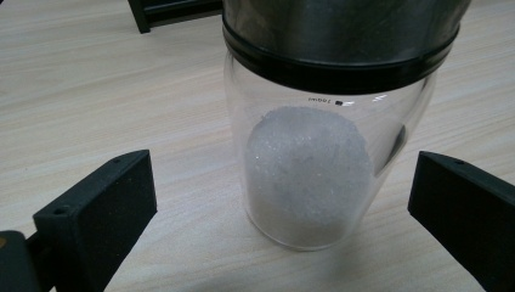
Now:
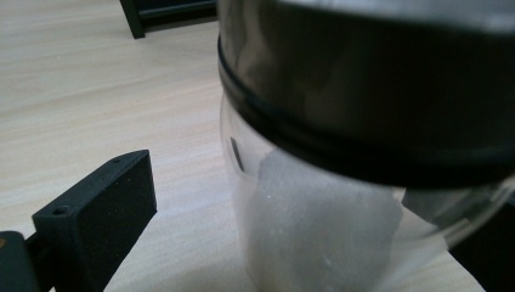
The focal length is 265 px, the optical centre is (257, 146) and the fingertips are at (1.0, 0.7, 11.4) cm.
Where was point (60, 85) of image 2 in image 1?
[76, 76]
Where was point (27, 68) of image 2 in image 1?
[44, 62]
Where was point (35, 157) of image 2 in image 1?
[61, 136]
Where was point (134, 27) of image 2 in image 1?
[140, 22]
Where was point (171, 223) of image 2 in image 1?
[182, 185]
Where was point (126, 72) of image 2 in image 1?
[135, 63]
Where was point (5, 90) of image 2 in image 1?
[27, 82]
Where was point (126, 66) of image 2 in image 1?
[135, 57]
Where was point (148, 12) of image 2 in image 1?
[153, 8]
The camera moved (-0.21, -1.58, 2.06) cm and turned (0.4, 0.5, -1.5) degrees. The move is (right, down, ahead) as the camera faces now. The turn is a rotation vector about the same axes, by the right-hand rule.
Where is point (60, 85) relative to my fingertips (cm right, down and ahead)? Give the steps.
Same point in image 1: (76, 76)
Lens distortion: small
Without the rotation = (76, 76) rotated by (-0.4, -0.5, 1.5) degrees = (75, 73)
Parallax in x = 75 − 60 = 15 px
Pixels from centre = 75 − 257 = -182 px
Depth = (focal length × move right − pixels from centre × move ahead) ÷ parallax = (265 × (-0.21) − (-182) × 2.06) ÷ 15 = (-55.65 − (-374.92)) ÷ 15 = 319.27 ÷ 15 = 21.3 cm
Right of the camera ≈ -16.1 cm
Down from the camera ≈ -4.9 cm
From the fingertips = (right, down, depth) − fingertips = (-16.1, -4.9, 21.3) − (1.0, 0.7, 11.4) = (-17.1, -5.6, 9.9) cm
If I closed now, would that point be between the fingertips? no
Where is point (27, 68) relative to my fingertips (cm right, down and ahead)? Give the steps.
Same point in image 1: (44, 62)
Lens distortion: small
Without the rotation = (44, 62) rotated by (-0.4, -0.5, 1.5) degrees = (43, 58)
Parallax in x = 43 − 27 = 16 px
Pixels from centre = 43 − 257 = -214 px
Depth = (focal length × move right − pixels from centre × move ahead) ÷ parallax = (265 × (-0.21) − (-214) × 2.06) ÷ 16 = (-55.65 − (-440.84)) ÷ 16 = 385.19 ÷ 16 = 24.1 cm
Right of the camera ≈ -21.2 cm
Down from the camera ≈ -7.1 cm
From the fingertips = (right, down, depth) − fingertips = (-21.2, -7.1, 24.1) − (1.0, 0.7, 11.4) = (-22.2, -7.8, 12.7) cm
If I closed now, would that point be between the fingertips? no
